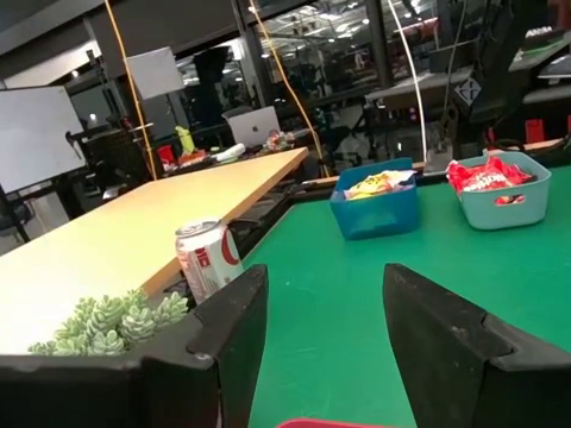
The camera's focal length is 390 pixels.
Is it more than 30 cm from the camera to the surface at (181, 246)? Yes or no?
Yes
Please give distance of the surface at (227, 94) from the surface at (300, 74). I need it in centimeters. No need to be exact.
60
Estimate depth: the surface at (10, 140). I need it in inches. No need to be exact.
74
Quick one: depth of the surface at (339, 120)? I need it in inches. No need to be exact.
125
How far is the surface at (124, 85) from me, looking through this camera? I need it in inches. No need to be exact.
104
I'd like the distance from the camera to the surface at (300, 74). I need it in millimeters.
3065
